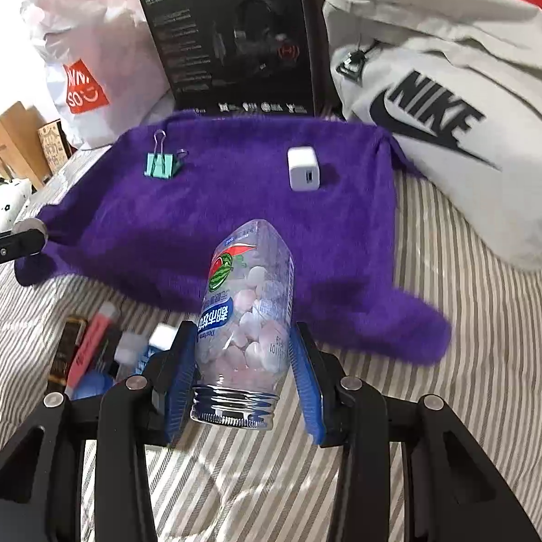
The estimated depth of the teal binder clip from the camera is 299 mm.
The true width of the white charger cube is 27 mm.
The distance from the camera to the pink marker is 191 mm.
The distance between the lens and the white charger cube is 229 mm.
